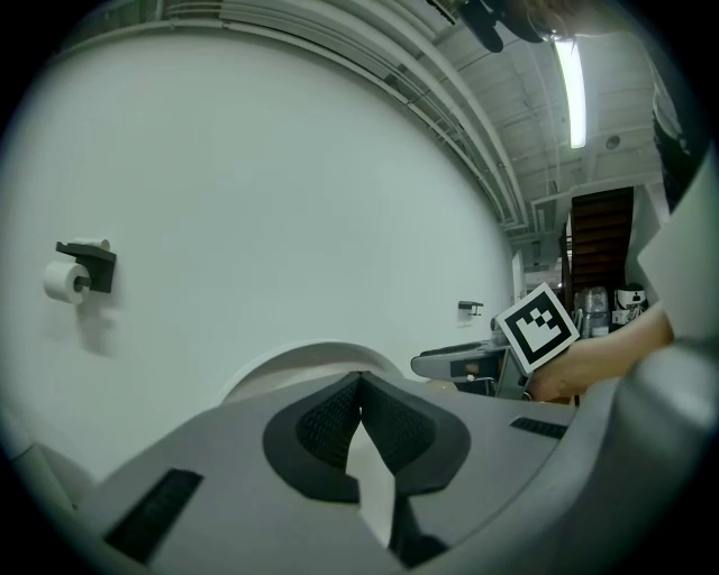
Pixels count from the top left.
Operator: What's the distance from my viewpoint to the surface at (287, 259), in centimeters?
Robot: 45.2
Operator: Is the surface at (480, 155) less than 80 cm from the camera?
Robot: No
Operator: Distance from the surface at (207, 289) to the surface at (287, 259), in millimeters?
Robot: 220
